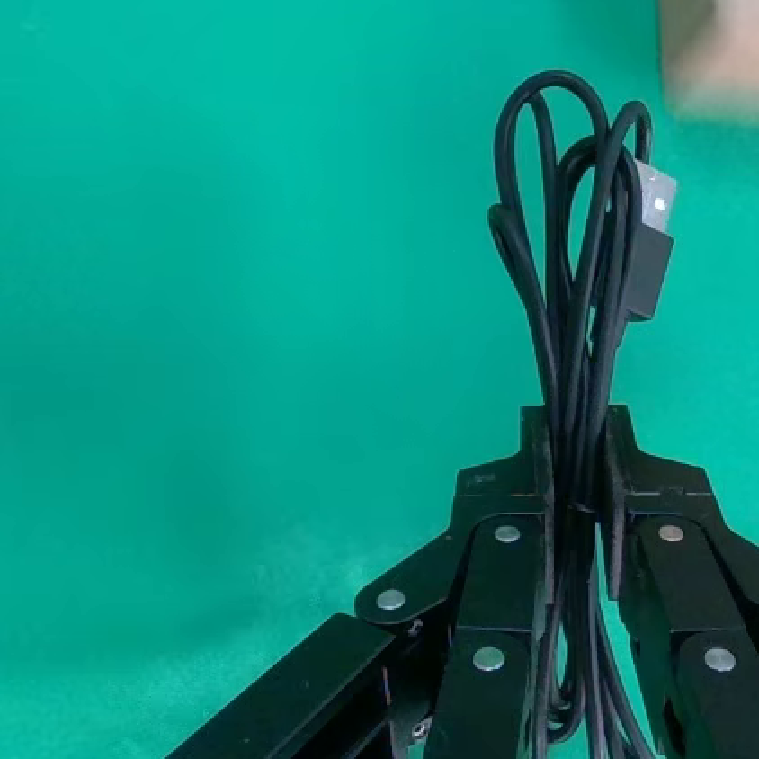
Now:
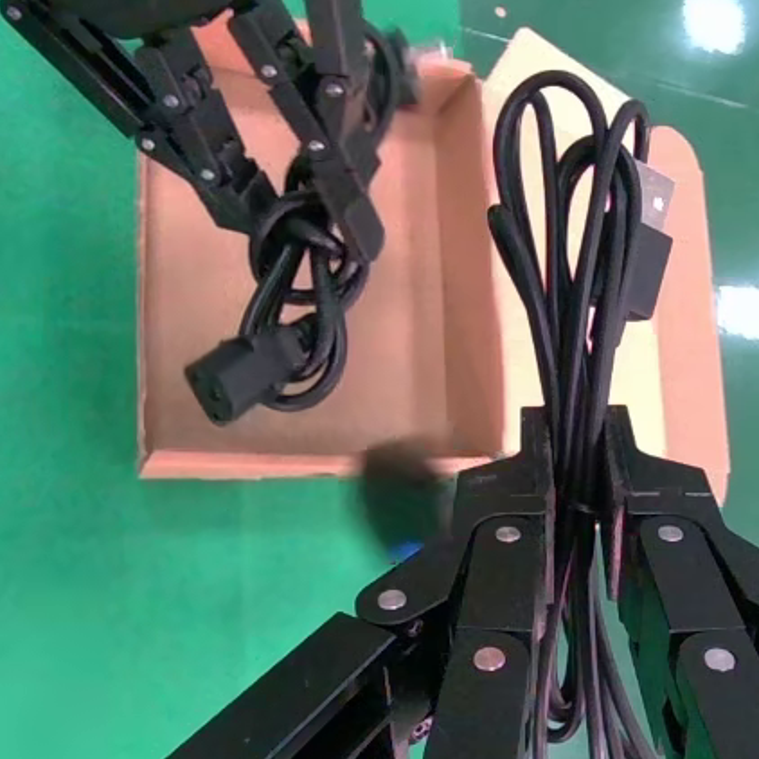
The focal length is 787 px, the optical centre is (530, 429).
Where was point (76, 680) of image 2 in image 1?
[645, 355]
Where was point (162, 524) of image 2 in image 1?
[725, 162]
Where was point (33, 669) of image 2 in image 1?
hidden
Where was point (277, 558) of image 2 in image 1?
out of view
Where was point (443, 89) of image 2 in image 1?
out of view
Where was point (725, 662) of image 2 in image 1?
on the gripper
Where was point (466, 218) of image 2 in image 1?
out of view
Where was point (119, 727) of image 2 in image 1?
[697, 419]
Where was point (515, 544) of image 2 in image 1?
on the gripper
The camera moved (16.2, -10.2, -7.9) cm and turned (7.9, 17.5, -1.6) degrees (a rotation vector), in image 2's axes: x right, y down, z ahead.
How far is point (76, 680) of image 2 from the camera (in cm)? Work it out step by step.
In image 1: (645, 355)
Lens distortion: small
Corrected for the turn = (645, 355) rotated by (-7.9, -17.5, 1.6) degrees = (403, 464)
Shift in x = 403 - 76 = 327 px
Pixels from centre = 403 - 530 = -127 px
Depth = (focal length * move right - pixels from centre * move ahead) / shift = (787 * 16.2 - (-127) * (-7.9)) / 327 = (12749.4 - 1003.3) / 327 = 11746.1 / 327 = 35.9 cm
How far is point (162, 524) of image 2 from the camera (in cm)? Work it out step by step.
In image 1: (725, 162)
Lens distortion: small
Corrected for the turn = (725, 162) rotated by (-7.9, -17.5, 1.6) degrees = (483, 287)
Shift in x = 483 - 162 = 321 px
Pixels from centre = 483 - 530 = -47 px
Depth = (focal length * move right - pixels from centre * move ahead) / shift = (787 * 16.2 - (-47) * (-7.9)) / 321 = (12749.4 - 371.3) / 321 = 12378.1 / 321 = 38.6 cm
